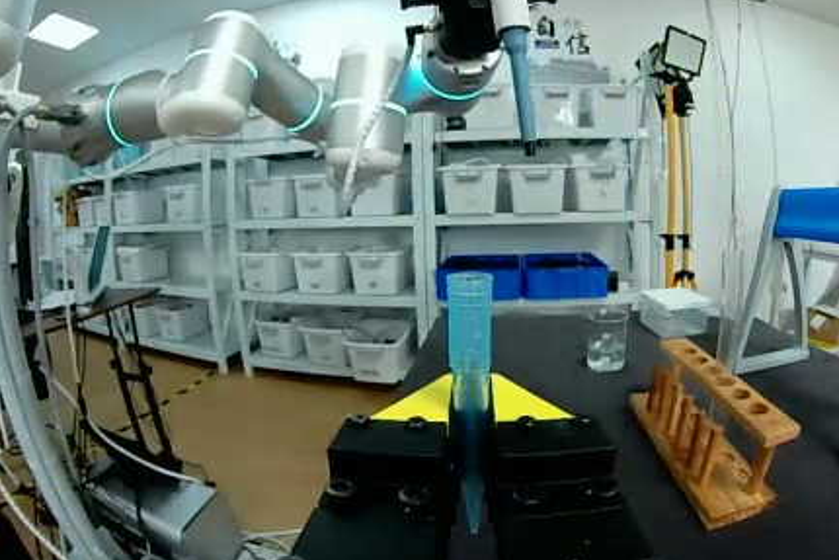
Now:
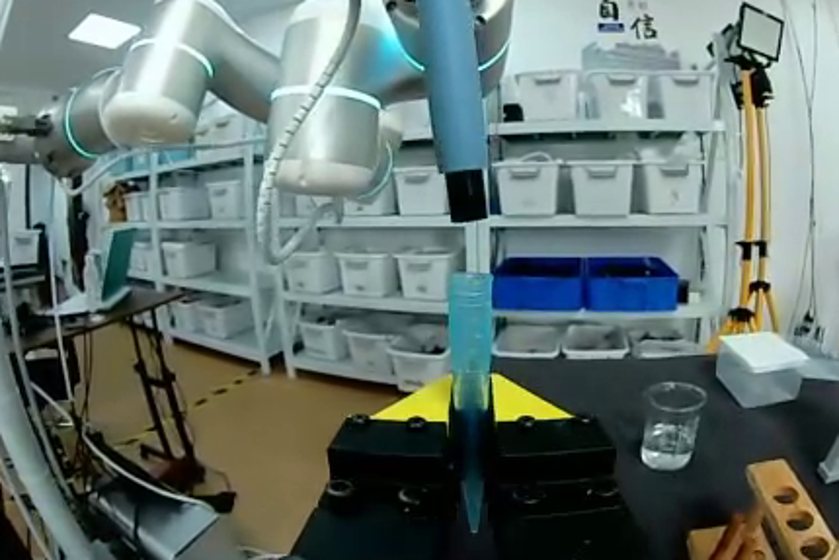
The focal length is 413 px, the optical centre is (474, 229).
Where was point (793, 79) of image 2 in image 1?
[715, 90]
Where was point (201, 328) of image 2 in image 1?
[157, 332]
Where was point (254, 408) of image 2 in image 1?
[220, 406]
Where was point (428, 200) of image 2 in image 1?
[378, 201]
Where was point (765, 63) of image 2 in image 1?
[688, 77]
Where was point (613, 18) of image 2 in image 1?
[549, 35]
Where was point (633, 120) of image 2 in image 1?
[565, 128]
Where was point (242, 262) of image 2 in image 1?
[195, 265]
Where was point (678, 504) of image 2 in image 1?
[619, 387]
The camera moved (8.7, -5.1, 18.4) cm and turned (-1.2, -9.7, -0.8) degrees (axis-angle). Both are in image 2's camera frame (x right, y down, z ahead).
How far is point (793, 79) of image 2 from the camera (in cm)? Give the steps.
Same point in image 1: (715, 90)
Lens distortion: too large to triangulate
Depth by eye ≈ 188.3 cm
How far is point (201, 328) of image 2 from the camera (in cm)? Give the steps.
Same point in image 1: (157, 332)
Lens distortion: too large to triangulate
Depth by eye ≈ 249.2 cm
